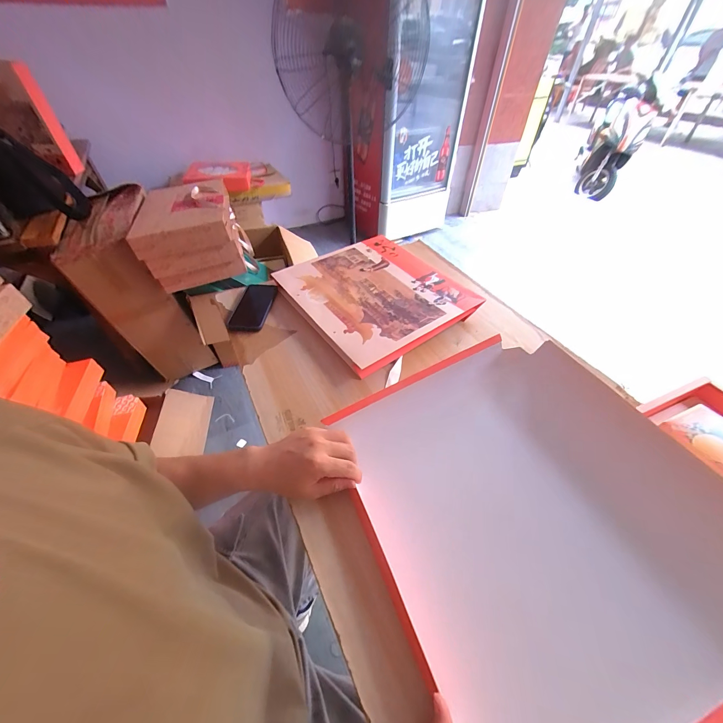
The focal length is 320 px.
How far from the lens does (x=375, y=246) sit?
0.88 m

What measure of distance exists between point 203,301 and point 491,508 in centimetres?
124.4

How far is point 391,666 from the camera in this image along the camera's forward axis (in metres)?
0.34

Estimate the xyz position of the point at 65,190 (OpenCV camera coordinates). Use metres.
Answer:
(-1.041, -0.600, 1.110)

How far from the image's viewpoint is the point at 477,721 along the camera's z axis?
31.1cm

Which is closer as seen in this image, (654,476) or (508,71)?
(654,476)

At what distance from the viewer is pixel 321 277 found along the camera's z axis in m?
0.78

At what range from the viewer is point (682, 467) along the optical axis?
37.4 cm

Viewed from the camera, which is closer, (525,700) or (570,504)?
(525,700)

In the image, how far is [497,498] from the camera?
0.47 meters

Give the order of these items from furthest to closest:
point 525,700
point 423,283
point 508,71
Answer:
point 508,71 → point 423,283 → point 525,700

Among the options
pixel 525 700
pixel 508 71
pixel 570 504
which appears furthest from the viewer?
pixel 508 71

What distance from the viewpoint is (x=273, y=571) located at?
22.03 inches

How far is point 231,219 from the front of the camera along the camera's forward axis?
130.0cm

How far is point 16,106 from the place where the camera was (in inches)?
42.48

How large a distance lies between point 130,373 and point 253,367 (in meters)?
1.08

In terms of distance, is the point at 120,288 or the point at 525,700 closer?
the point at 525,700

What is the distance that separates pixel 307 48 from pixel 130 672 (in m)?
1.75

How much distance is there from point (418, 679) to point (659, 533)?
31.6 cm

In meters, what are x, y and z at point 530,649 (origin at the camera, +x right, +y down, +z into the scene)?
(0.189, 0.322, 0.352)

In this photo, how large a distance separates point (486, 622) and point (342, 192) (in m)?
2.80

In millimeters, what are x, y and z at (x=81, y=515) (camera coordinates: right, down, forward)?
(-208, 115, 235)

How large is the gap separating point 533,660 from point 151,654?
0.38m
